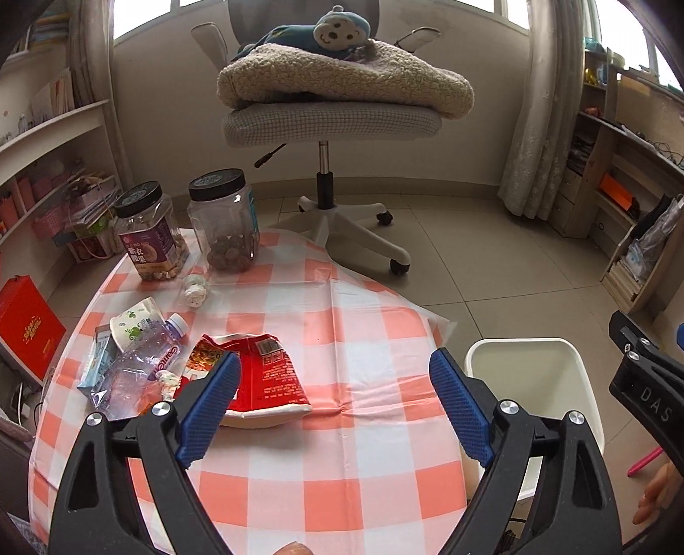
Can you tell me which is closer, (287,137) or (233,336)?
(233,336)

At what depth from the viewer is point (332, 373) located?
0.975ft

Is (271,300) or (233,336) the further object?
(271,300)

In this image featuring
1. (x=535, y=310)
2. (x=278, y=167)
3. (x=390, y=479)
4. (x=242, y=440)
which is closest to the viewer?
(x=390, y=479)

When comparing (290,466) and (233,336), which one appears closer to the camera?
(290,466)

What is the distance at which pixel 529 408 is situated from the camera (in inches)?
14.56

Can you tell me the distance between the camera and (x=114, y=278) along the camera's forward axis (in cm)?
42.1

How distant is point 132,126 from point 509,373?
1641 millimetres

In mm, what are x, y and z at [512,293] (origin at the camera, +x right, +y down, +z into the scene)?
(585, 51, 777)

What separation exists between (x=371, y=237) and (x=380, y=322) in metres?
0.474

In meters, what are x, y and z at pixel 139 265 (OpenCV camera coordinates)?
(-0.372, -0.025, 0.387)

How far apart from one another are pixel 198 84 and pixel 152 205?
935mm

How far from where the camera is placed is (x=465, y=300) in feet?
2.473

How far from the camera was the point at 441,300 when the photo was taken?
75.2cm

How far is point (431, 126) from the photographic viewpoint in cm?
47.8

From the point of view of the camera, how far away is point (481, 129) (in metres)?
1.084

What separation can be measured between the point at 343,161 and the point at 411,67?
2.712 feet

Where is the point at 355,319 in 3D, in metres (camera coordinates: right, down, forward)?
(0.018, 0.057, 0.357)

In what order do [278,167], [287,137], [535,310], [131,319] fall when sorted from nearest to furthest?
[131,319]
[287,137]
[535,310]
[278,167]

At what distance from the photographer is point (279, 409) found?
8.82 inches

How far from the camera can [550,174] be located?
96.2 centimetres

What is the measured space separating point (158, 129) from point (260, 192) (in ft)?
2.104

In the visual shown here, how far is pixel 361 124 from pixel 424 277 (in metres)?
0.539
